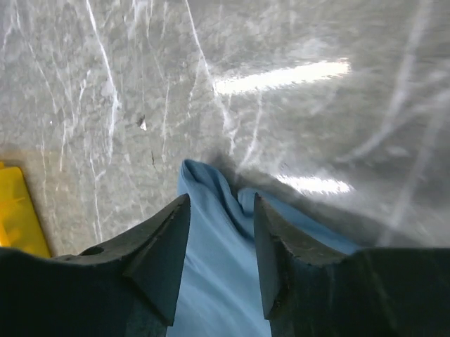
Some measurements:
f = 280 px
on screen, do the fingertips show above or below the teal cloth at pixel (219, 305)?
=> above
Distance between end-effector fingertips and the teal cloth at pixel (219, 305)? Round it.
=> about 0.13 m
